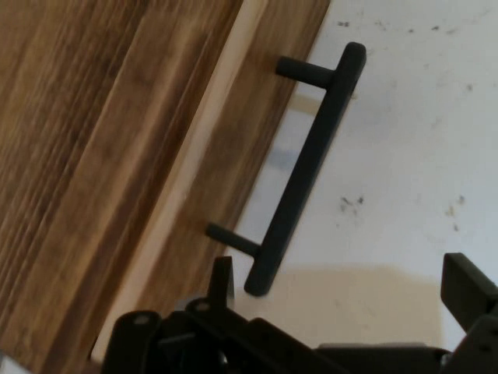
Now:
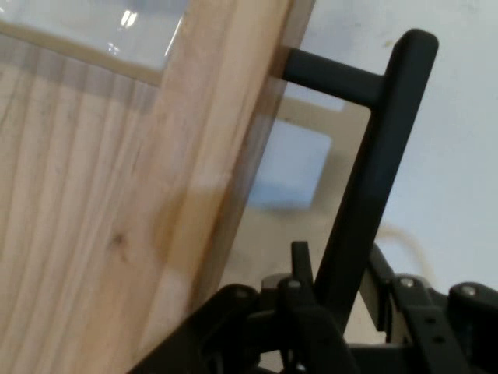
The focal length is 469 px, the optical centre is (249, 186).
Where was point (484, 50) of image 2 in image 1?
out of view
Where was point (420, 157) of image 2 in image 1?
out of view
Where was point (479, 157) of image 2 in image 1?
out of view
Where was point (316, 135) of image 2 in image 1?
out of view
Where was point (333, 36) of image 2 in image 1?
out of view
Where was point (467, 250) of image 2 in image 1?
out of view
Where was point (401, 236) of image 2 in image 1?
out of view
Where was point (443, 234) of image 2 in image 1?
out of view
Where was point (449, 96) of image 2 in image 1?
out of view
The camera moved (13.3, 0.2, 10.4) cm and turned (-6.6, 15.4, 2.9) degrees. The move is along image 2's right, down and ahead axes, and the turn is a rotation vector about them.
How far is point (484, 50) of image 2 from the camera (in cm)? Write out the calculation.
Match in image 1: out of view, so can't triangulate
Depth by eye ≈ 25.3 cm
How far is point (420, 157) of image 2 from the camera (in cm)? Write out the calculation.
Match in image 1: out of view, so can't triangulate
Depth by eye ≈ 25.2 cm
